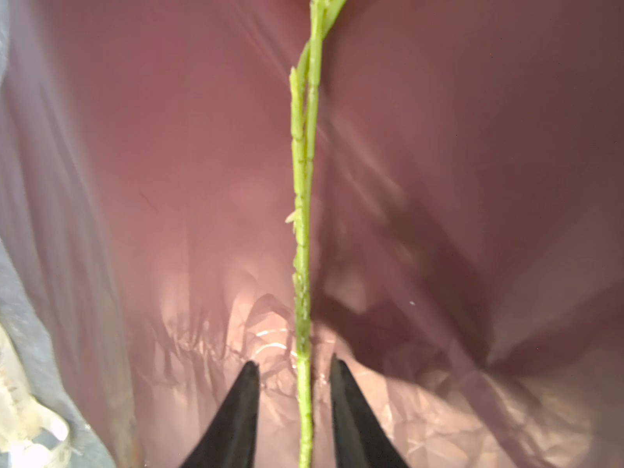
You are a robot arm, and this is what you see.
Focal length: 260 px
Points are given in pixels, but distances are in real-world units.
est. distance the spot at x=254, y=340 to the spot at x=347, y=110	10.6 centimeters
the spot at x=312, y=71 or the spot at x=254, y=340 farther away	The spot at x=254, y=340
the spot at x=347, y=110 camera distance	9.4 centimeters
